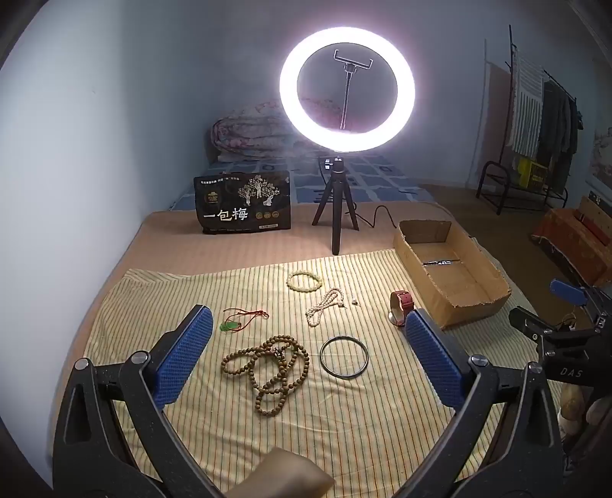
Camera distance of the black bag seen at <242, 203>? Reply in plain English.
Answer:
In camera coordinates, the black bag seen at <242, 203> has a depth of 537 millimetres.
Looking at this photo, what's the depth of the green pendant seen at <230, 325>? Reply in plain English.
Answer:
Seen from the camera, the green pendant seen at <230, 325> lies at a depth of 341 millimetres.
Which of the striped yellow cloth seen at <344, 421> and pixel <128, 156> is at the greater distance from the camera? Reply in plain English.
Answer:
Given the striped yellow cloth seen at <344, 421> and pixel <128, 156>, the farther one from the lens is pixel <128, 156>.
